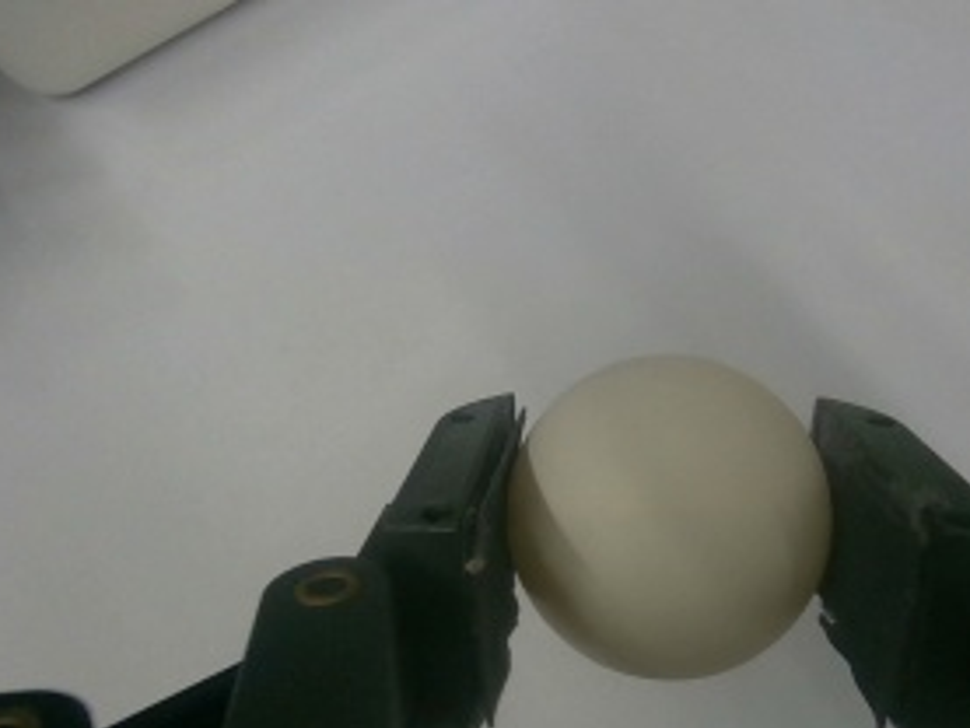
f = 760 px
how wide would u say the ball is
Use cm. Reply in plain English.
My estimate is 3.8 centimeters.
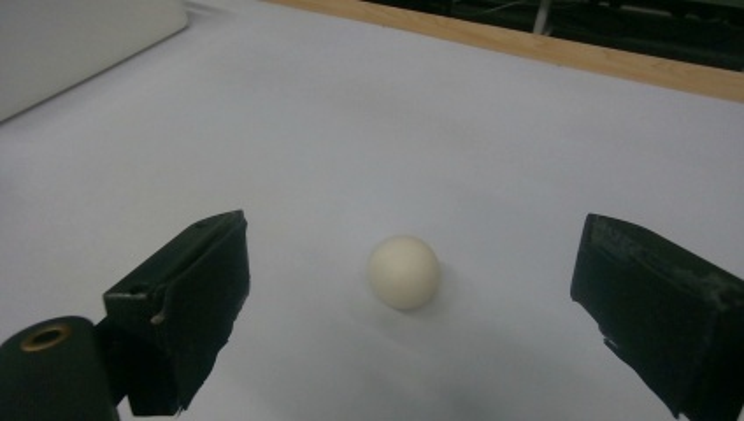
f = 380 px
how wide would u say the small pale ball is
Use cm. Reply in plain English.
My estimate is 3.9 centimeters.
